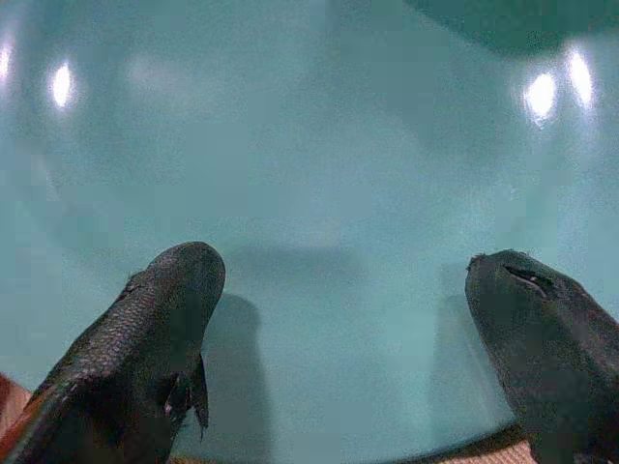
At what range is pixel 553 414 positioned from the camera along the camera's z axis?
0.225 ft

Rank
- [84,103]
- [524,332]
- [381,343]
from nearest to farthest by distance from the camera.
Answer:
[524,332]
[381,343]
[84,103]

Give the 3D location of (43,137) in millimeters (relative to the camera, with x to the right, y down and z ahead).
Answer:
(-83, -29, 121)

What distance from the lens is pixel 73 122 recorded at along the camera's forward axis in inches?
4.89

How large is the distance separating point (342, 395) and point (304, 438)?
13 millimetres

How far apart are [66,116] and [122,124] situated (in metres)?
0.017

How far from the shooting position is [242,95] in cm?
12.7

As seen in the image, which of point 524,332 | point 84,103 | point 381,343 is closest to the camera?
point 524,332

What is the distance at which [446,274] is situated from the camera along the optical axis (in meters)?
0.108

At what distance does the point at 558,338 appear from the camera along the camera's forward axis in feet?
0.222

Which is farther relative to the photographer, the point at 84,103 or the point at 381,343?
the point at 84,103

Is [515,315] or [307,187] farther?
[307,187]

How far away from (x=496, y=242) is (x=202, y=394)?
86 millimetres

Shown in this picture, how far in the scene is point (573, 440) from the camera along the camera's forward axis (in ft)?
0.208

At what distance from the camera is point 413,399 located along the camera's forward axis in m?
0.095

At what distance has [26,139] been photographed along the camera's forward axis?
120 mm

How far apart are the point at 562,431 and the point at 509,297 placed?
1.04 inches

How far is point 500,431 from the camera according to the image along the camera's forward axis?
0.092 m

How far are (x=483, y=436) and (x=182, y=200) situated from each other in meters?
0.101

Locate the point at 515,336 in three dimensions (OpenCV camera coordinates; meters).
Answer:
(0.041, 0.021, 0.080)

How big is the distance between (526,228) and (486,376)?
1.68 inches

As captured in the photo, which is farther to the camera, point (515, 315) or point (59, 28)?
point (59, 28)

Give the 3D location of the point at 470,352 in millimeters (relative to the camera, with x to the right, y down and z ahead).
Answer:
(39, 30, 98)
